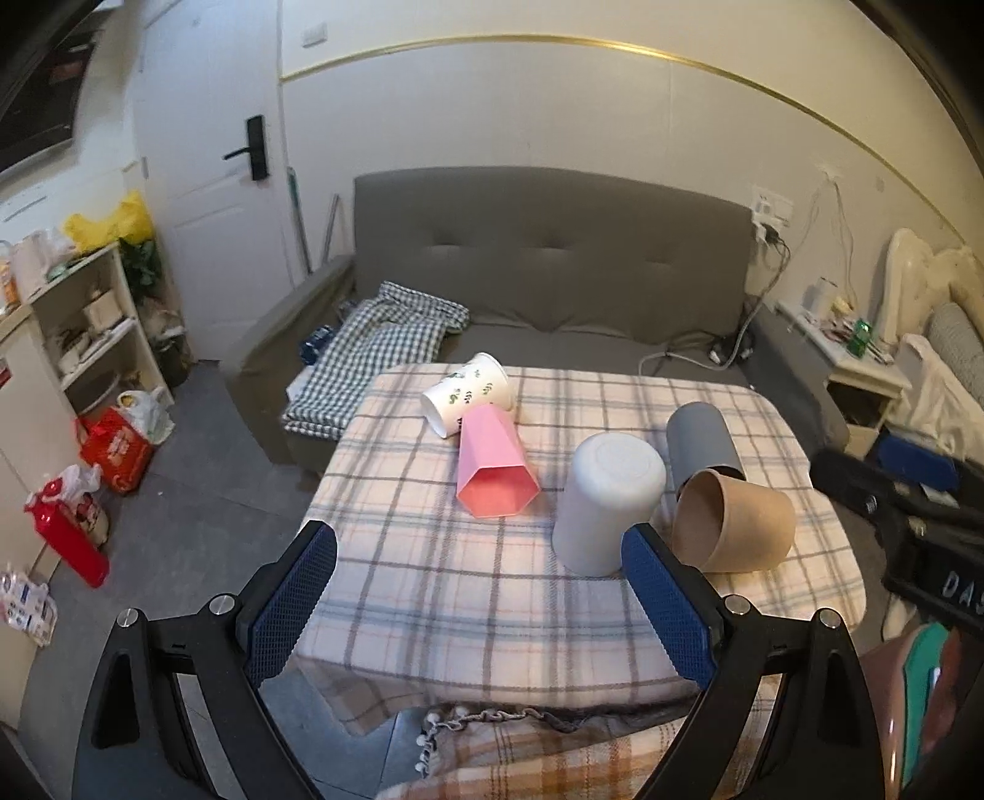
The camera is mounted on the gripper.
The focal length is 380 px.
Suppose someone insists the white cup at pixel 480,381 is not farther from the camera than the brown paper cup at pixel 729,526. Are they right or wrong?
wrong
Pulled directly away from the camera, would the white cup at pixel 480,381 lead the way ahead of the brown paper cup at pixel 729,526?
yes
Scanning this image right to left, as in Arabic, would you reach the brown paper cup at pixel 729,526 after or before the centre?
before
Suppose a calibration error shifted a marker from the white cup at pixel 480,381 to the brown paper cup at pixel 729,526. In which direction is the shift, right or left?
right
